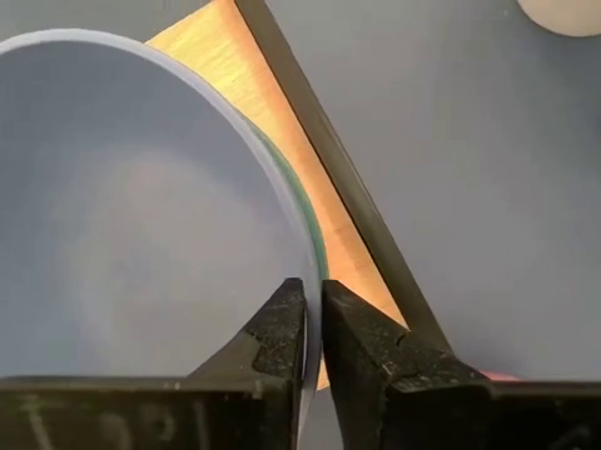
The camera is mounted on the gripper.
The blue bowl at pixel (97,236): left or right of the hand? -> Left, as far as I can tell.
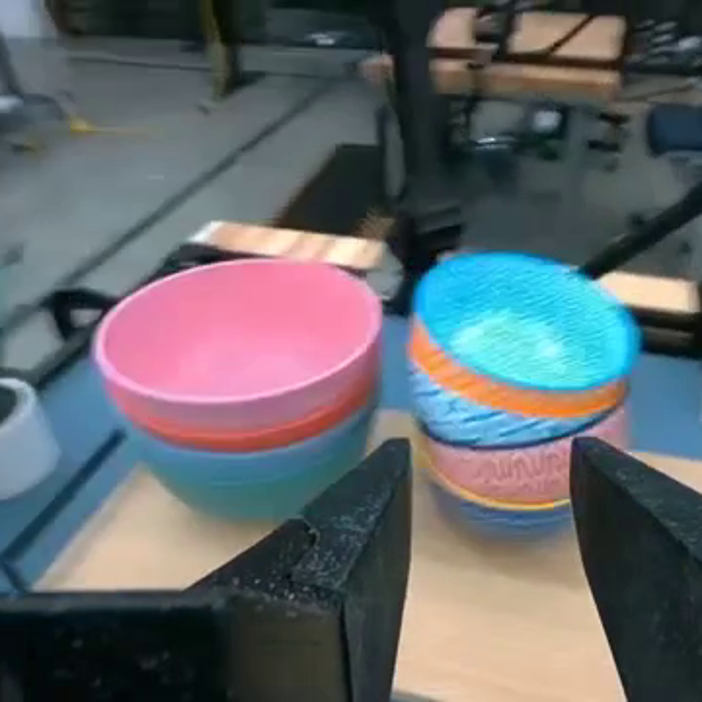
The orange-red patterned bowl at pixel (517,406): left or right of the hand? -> Right, as far as I can tell.
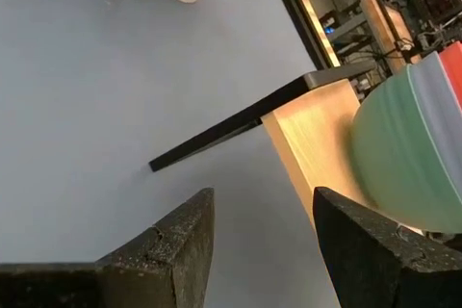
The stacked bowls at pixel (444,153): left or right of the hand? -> Right, as far as I can tell.
